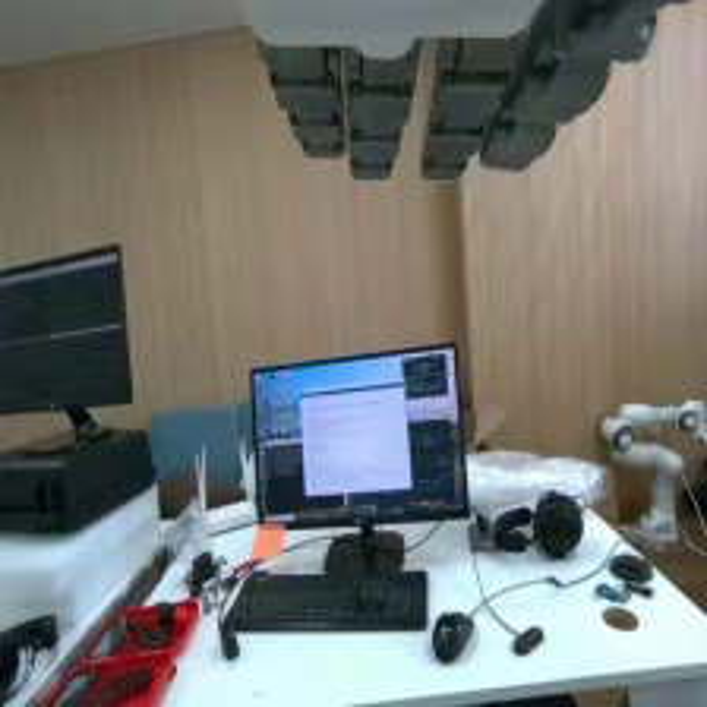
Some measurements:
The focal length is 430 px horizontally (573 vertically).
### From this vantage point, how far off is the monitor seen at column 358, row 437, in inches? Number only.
43.3

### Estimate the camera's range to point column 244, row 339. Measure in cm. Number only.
289.3

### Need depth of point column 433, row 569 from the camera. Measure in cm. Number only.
103.6

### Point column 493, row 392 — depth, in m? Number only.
2.636

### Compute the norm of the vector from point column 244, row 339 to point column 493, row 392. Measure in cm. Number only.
162.7

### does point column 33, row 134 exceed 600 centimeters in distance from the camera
No.

